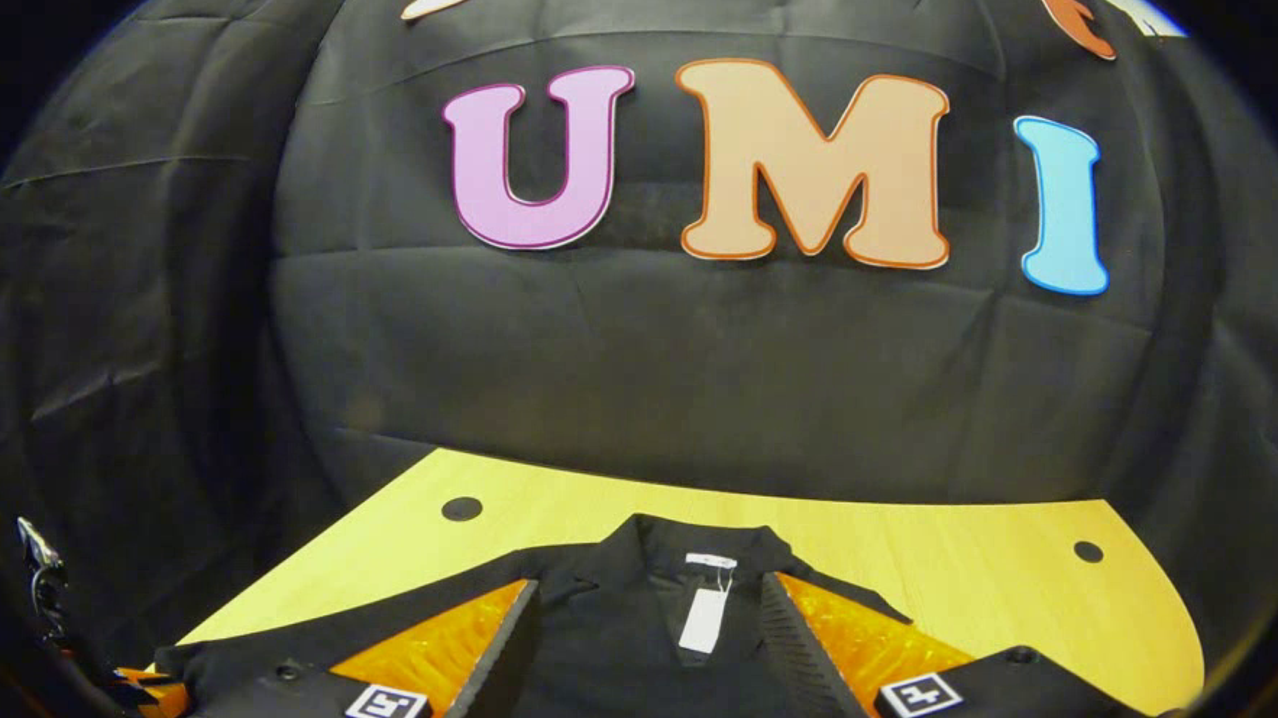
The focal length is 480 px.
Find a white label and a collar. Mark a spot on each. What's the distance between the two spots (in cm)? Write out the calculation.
White label: pixel (708, 602), depth ≈ 42.3 cm
Collar: pixel (650, 545), depth ≈ 51.0 cm
Offset across the image ≈ 6.8 cm
Depth offset = 51.0 − 42.3 = 8.7 cm
Straight-line distance = √(offset across the image² + depth offset²) = √(6.8² + 8.7²) = 11.0 cm
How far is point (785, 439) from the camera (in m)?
0.638
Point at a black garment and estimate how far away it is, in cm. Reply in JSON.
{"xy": [643, 711], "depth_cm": 29.4}
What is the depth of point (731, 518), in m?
0.572
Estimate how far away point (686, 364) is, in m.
0.633
